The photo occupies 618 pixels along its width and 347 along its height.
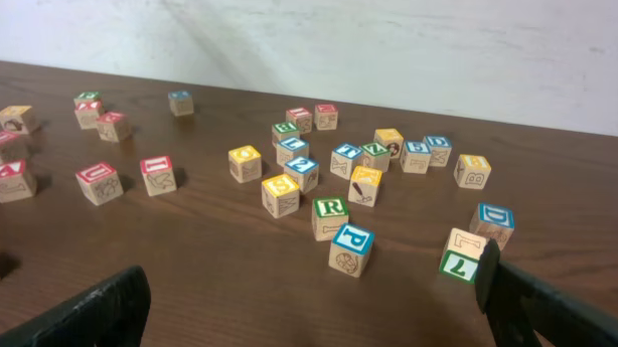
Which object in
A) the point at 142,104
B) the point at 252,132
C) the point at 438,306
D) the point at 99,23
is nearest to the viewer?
the point at 438,306

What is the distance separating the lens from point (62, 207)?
33.9 centimetres

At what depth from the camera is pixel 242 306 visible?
0.257m

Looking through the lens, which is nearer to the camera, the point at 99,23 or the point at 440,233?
the point at 440,233

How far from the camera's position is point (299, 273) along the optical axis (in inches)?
11.25

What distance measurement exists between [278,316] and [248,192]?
0.519 ft

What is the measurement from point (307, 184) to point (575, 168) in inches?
15.32

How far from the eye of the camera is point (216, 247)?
30.4cm

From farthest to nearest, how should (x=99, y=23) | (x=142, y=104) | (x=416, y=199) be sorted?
1. (x=99, y=23)
2. (x=142, y=104)
3. (x=416, y=199)

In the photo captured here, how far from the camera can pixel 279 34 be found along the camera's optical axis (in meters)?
0.563

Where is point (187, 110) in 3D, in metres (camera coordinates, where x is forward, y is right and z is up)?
(0.530, -0.197, 0.103)

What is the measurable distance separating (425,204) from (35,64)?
2.733 ft

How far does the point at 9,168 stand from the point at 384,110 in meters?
0.526

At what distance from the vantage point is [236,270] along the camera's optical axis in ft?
0.934

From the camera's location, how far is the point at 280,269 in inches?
11.33

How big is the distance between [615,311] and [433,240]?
0.493 ft

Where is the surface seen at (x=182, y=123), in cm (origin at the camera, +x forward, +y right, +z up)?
(51.0, -19.7, 7.8)

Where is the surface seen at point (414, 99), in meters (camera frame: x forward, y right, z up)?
(0.580, 0.187, 0.132)

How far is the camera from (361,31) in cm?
53.5

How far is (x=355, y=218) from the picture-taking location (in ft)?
1.141

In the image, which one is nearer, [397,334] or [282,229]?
[397,334]

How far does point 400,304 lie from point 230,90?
19.94 inches

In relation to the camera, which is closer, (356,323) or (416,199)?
(356,323)
